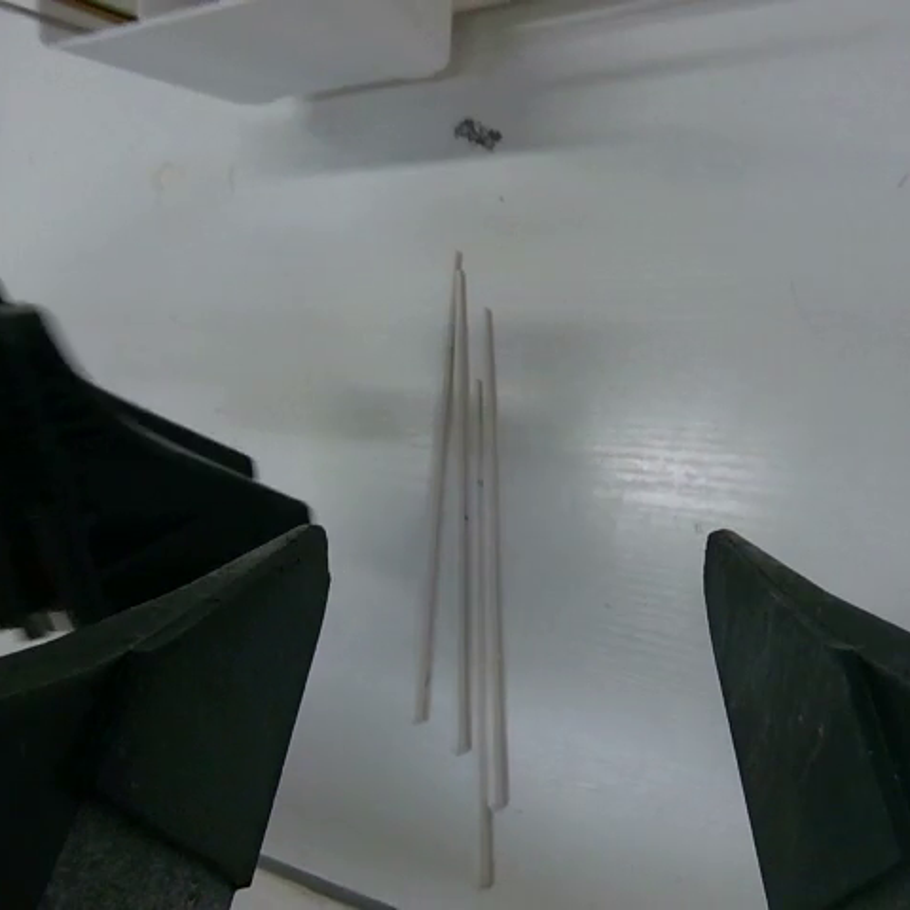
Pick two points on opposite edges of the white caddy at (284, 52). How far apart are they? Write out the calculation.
Physical span: about 16.6 cm
Edge pixels: (67, 52), (450, 52)
Span in the image = 450 - 67 = 383 px
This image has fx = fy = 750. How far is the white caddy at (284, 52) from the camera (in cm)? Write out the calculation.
Depth = focal length * physical span / span in the image = 750 * 16.6 / 383 = 32.5 cm
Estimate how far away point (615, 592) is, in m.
0.323
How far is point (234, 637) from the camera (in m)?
0.105
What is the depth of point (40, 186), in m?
0.539
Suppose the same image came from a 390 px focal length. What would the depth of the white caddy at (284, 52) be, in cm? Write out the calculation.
Depth = focal length * physical span / span in the image = 390 * 16.6 / 383 = 16.9 cm
